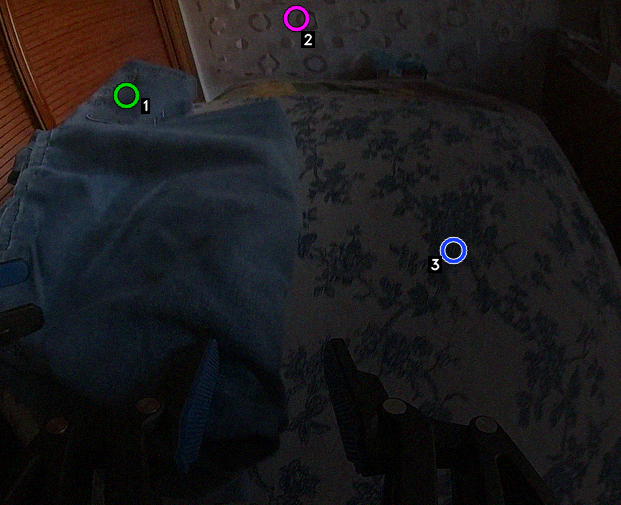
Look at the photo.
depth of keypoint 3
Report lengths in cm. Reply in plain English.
Keypoint 3 has a depth from the camera of 19.5cm.
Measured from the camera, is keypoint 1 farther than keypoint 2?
no
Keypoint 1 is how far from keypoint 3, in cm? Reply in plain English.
Measured point to point, keypoint 3 and keypoint 1 are 48.6cm apart.
